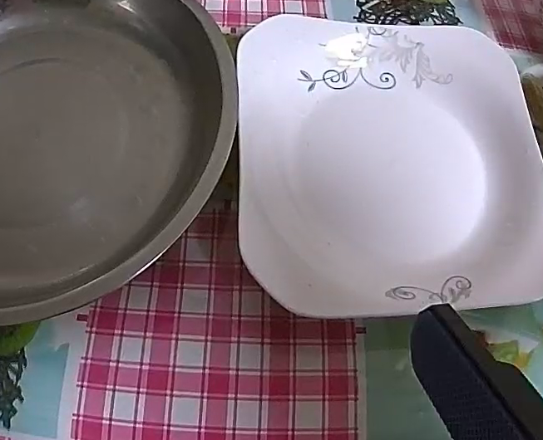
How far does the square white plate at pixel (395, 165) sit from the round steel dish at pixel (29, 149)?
approx 198 mm

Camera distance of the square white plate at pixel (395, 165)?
263 mm or so.

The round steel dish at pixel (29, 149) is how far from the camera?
The depth is 255 mm.

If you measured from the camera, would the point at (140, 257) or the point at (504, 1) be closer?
Should be the point at (140, 257).

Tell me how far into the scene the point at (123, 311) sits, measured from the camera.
Looks like 224 mm.

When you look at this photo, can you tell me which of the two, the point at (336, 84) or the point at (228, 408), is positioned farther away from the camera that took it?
the point at (336, 84)

